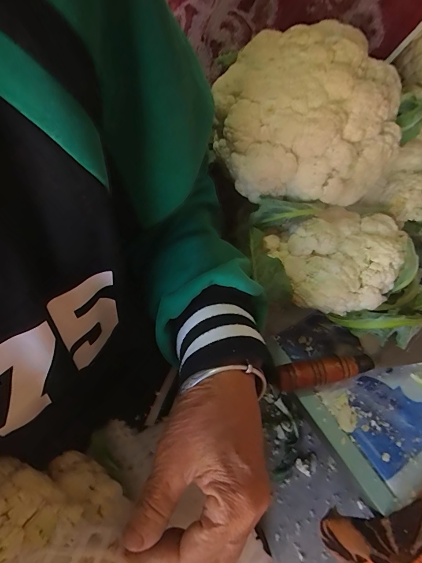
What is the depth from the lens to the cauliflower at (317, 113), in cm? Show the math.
Edge pixels: (212, 94), (401, 94)
Physical span parallel to the image plane ≈ 18.0 cm
Apparent span = 401 − 212 = 189 px
Focal length ≈ 330 px
Distance = focal length × physical span ÷ apparent span = 330 × 18.0 ÷ 189 = 31.4 cm
